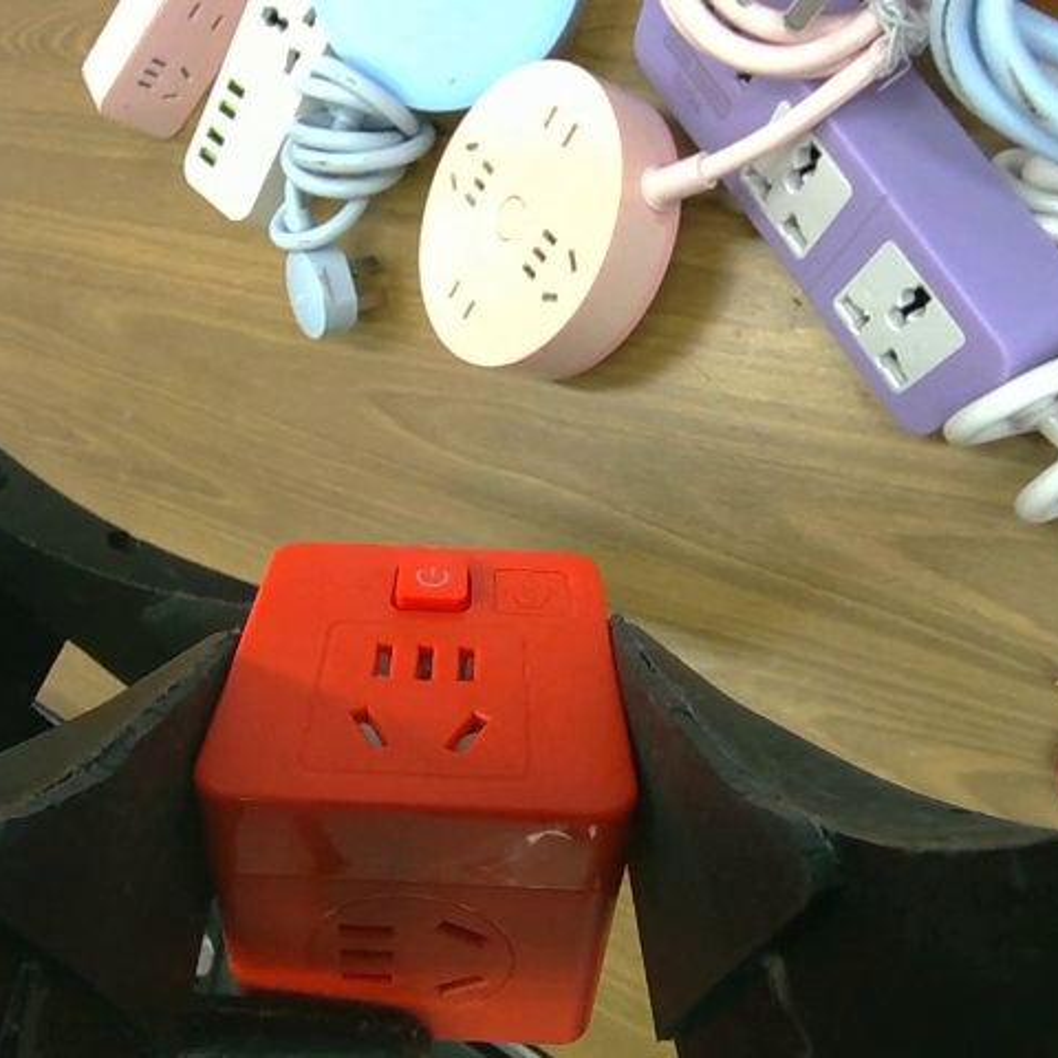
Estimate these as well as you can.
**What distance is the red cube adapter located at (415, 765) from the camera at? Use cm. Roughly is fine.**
12 cm

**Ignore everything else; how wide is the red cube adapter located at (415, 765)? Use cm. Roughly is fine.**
6 cm

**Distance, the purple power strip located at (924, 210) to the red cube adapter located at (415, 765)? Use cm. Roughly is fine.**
20 cm

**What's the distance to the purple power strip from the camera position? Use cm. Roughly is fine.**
22 cm

